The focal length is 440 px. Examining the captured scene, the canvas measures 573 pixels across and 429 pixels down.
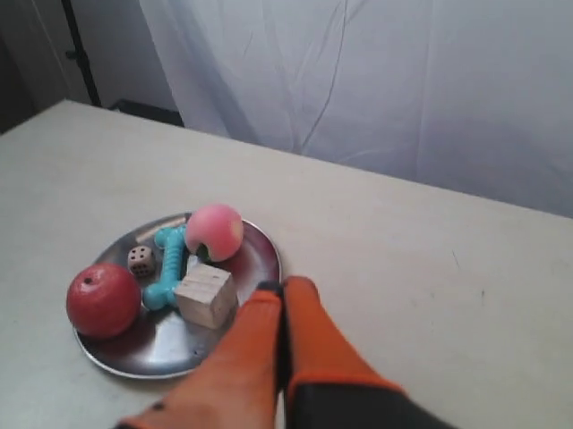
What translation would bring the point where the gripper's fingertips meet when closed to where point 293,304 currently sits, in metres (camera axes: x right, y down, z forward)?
(0.002, -0.007, -0.020)

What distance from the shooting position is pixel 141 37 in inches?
46.53

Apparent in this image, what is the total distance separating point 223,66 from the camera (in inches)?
37.33

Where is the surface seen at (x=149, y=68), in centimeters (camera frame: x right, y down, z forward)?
(-38.2, -36.0, 124.4)

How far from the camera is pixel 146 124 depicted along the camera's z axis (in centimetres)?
92.2

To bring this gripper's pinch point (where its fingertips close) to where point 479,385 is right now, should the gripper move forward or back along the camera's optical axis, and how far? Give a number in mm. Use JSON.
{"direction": "forward", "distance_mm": 320}

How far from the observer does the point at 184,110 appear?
3.616 ft

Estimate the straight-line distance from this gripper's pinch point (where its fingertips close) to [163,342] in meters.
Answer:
0.432

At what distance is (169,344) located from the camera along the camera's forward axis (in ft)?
1.653

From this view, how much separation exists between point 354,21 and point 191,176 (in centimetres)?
37.9

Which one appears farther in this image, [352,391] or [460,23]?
[460,23]

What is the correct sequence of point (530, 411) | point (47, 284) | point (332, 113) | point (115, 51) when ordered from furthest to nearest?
1. point (115, 51)
2. point (332, 113)
3. point (47, 284)
4. point (530, 411)

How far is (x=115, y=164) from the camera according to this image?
814 mm

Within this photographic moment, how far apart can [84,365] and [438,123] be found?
635 millimetres

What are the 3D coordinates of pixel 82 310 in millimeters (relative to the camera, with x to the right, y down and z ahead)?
(-218, 123, 480)

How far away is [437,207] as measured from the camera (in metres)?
0.646

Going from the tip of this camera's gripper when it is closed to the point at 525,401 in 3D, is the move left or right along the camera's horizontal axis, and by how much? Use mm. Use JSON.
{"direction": "right", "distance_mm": 230}

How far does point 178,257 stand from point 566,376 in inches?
17.78

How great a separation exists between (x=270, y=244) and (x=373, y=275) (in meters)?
0.140

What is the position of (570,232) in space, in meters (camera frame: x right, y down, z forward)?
(0.376, 0.048, 0.587)

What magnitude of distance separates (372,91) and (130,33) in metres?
0.744

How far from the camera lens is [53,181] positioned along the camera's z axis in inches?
30.99

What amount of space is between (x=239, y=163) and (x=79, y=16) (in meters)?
0.843

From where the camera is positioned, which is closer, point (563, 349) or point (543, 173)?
point (563, 349)

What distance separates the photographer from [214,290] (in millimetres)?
496

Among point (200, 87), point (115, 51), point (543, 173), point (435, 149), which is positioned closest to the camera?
point (543, 173)

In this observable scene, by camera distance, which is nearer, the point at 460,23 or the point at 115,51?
the point at 460,23
